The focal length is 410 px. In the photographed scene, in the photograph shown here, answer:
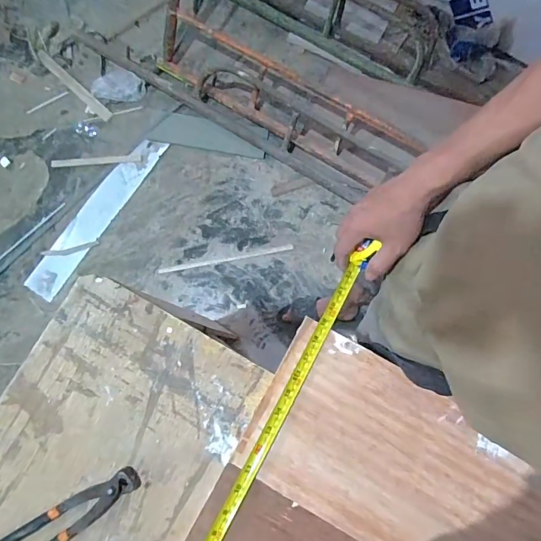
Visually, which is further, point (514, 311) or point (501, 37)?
point (501, 37)

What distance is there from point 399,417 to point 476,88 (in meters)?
1.481

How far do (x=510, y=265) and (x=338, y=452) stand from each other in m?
0.335

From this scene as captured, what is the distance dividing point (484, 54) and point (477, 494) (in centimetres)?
159.8

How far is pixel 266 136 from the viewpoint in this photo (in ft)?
4.928

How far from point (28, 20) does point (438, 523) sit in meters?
2.192

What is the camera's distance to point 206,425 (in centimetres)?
53.4

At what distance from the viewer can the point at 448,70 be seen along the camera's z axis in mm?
1549

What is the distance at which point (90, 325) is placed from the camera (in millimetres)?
561

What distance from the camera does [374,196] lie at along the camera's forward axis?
50.0cm

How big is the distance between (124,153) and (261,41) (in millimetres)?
703

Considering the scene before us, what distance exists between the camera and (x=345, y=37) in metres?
1.581

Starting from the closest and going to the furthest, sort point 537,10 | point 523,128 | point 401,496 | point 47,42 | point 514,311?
point 514,311
point 523,128
point 401,496
point 537,10
point 47,42

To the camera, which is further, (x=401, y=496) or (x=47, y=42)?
(x=47, y=42)

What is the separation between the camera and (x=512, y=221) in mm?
286

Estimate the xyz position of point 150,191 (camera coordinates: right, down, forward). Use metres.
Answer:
(-0.432, -0.285, 1.475)

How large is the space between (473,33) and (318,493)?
168.9 cm

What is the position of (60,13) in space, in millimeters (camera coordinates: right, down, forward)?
(-889, -1088, 1736)

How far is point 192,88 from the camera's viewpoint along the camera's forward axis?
1511 mm

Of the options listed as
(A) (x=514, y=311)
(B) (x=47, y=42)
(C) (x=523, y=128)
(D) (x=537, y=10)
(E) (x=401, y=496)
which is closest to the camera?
(A) (x=514, y=311)

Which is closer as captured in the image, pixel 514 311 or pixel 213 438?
pixel 514 311

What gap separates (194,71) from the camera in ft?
5.197

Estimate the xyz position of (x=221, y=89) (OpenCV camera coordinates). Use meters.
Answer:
(-0.184, -0.683, 1.548)
